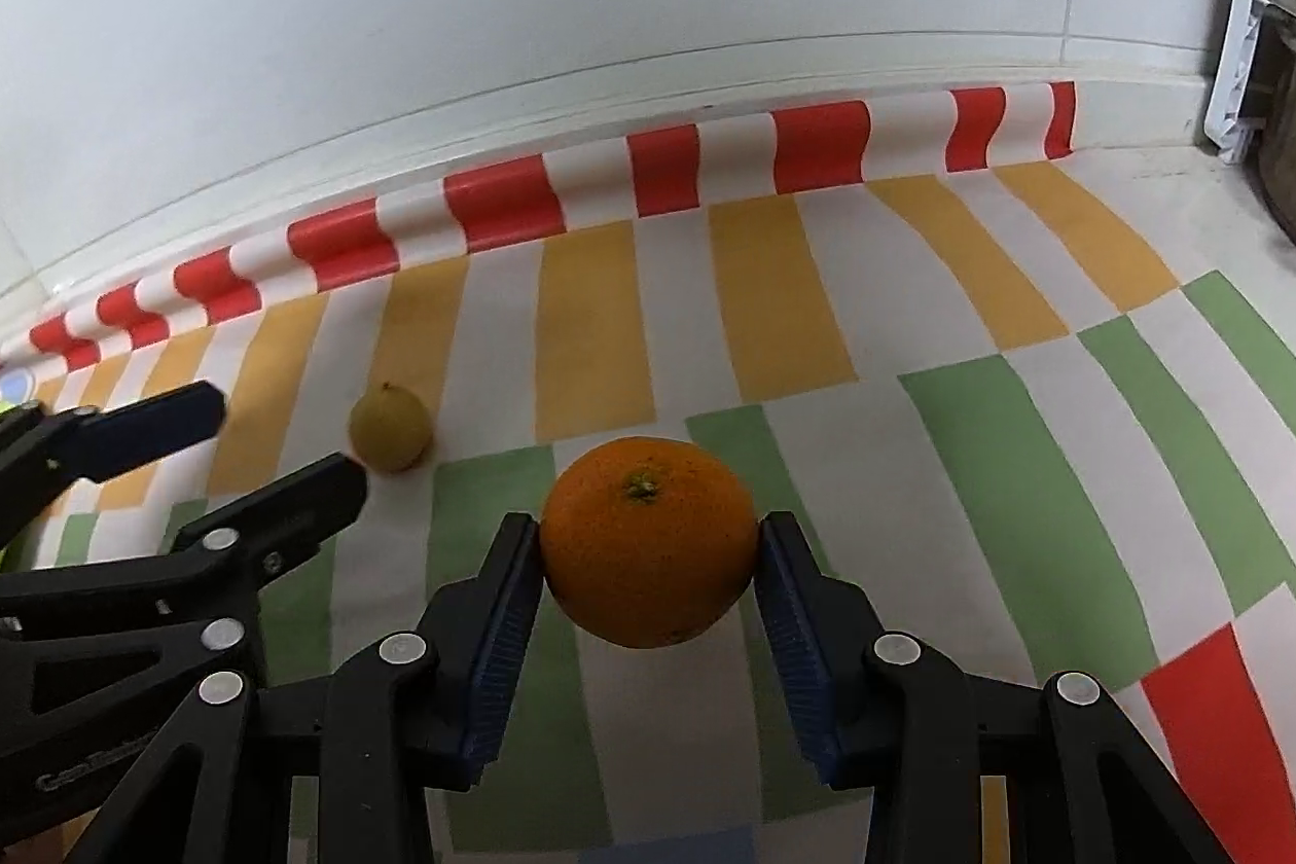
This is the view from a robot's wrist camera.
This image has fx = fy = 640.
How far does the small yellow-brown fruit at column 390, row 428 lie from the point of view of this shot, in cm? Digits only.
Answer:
18.1
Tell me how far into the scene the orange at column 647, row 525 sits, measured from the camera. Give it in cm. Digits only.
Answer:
10.5
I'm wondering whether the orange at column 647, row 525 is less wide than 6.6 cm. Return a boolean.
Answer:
true
